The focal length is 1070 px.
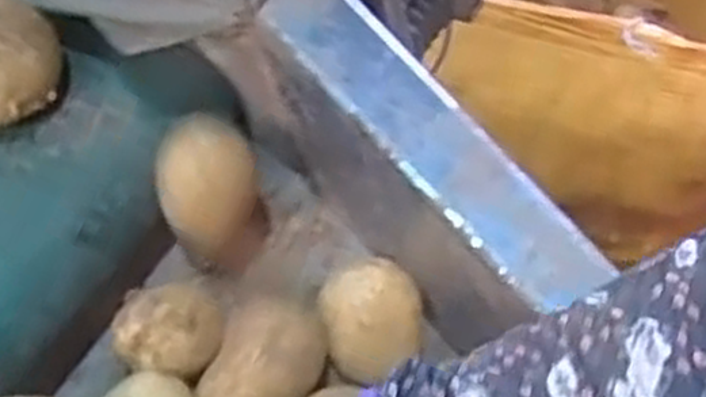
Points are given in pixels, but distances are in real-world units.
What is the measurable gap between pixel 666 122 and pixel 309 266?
1.744 feet

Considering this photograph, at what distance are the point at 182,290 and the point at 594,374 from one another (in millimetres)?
252

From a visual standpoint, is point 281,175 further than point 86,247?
Yes

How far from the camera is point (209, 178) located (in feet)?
1.575

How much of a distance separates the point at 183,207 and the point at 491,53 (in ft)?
1.835

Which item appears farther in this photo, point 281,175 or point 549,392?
point 281,175

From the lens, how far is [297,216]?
1.832 feet

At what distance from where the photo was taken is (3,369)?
1.512 feet

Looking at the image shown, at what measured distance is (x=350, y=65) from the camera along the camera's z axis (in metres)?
0.471

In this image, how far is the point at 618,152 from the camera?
99.9 centimetres

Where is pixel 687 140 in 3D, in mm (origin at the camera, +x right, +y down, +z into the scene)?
(312, -53, 968)

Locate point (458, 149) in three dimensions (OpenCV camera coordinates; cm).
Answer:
(4.5, -2.1, 45.6)

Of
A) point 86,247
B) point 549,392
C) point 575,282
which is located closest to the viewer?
point 549,392

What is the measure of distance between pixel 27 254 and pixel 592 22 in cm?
48.8

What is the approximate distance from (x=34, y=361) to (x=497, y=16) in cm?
49.3

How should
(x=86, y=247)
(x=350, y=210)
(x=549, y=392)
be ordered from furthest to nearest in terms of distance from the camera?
(x=350, y=210) > (x=86, y=247) > (x=549, y=392)

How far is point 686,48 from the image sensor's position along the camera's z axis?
0.781 meters

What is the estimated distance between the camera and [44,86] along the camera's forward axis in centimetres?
49.1

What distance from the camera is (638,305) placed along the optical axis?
31.9cm

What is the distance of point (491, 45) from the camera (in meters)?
0.988

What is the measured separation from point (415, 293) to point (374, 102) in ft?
0.332

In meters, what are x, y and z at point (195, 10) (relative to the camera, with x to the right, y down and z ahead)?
(-0.071, -0.087, 0.504)

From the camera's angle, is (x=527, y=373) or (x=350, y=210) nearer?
(x=527, y=373)
